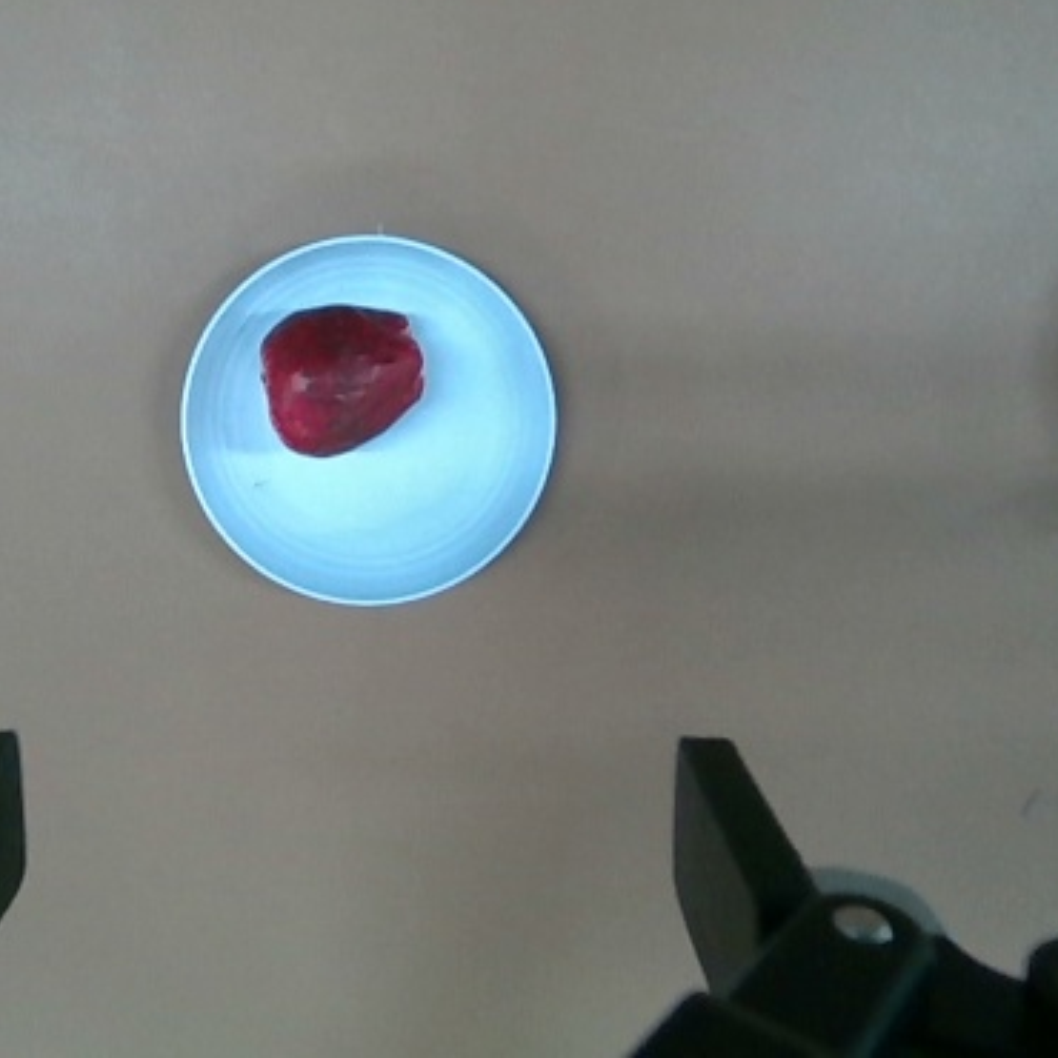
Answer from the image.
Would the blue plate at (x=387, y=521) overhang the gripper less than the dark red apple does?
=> No
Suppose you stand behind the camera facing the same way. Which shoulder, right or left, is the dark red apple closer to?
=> Left
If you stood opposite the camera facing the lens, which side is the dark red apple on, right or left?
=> Right
